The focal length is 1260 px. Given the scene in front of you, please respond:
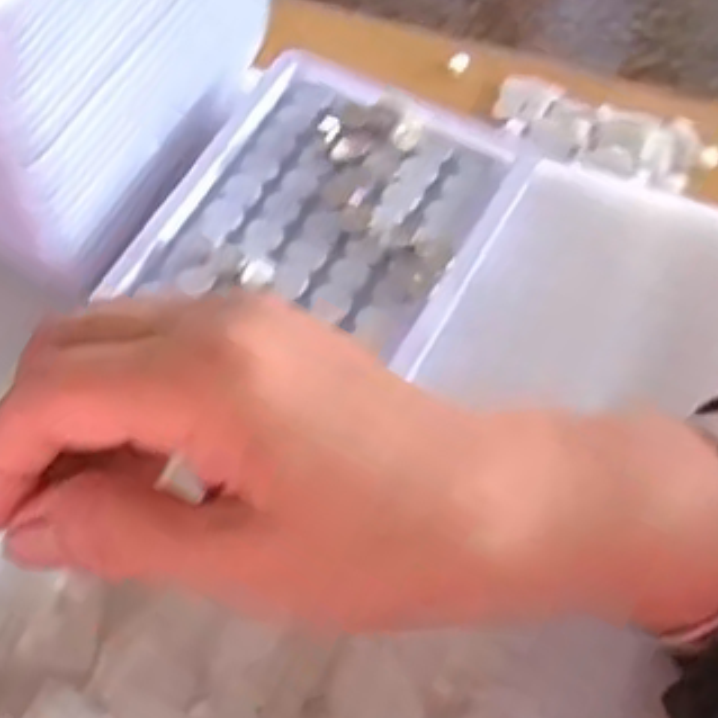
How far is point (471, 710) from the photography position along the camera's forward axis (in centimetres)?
34.3

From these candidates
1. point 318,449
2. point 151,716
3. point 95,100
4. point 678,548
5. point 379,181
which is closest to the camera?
point 318,449

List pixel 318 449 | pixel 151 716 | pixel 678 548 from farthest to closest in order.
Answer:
pixel 151 716, pixel 678 548, pixel 318 449

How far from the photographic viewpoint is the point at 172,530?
0.872 feet

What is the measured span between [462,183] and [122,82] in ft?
0.374

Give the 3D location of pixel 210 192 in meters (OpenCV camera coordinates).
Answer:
(-0.048, -0.054, 0.404)

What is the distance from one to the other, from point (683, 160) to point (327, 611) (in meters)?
0.253

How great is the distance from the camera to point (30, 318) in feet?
1.300

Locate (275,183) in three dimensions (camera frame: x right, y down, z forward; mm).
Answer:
(-27, -58, 410)

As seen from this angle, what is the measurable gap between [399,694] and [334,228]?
0.143 meters

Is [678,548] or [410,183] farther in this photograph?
[410,183]

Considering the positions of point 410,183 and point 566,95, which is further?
point 566,95

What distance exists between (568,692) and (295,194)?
170 millimetres

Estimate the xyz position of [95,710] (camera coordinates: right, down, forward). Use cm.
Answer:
(-6.9, 9.1, 33.2)

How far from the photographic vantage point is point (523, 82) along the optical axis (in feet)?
1.519

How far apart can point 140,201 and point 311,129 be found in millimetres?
62

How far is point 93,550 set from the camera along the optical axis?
27.3 centimetres

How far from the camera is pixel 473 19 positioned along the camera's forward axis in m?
1.465

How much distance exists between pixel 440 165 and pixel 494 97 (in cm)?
7.3

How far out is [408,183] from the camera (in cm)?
40.9

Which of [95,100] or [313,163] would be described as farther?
[313,163]

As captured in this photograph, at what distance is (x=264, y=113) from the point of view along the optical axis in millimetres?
426

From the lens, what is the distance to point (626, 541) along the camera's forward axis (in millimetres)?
290
